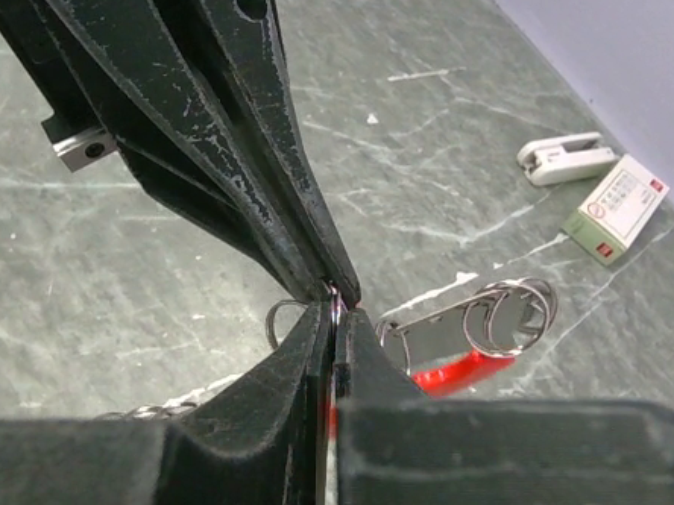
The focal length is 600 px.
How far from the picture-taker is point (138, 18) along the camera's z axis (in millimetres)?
128

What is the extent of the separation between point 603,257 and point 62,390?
448mm

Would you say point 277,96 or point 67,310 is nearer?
point 277,96

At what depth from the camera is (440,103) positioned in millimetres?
603

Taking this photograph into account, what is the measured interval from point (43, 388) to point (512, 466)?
1.248ft

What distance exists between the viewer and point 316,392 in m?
0.090

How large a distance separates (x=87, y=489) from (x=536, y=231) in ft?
1.792

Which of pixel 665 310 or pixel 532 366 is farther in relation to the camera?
pixel 665 310

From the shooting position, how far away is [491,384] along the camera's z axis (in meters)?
0.440

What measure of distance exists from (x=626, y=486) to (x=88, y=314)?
1.314 ft

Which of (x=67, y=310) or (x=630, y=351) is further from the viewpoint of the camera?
(x=630, y=351)

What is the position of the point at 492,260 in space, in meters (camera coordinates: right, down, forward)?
(0.134, 0.006, 0.507)

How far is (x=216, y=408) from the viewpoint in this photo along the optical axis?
85mm

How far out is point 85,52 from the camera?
143 millimetres

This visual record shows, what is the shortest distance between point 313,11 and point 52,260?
0.382 m

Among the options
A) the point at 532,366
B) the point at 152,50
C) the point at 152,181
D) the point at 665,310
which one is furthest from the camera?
the point at 665,310

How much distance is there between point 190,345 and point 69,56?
0.909ft

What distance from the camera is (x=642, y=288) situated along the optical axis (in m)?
0.537

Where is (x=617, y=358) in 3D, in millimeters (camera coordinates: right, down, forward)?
(233, 88, 485)

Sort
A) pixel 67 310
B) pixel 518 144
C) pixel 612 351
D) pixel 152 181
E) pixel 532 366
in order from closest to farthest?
pixel 152 181 → pixel 67 310 → pixel 532 366 → pixel 612 351 → pixel 518 144

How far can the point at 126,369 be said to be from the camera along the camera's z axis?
0.378m

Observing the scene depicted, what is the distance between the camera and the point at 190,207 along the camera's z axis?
18.6cm

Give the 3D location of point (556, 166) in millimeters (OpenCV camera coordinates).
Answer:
(208, -82, 556)
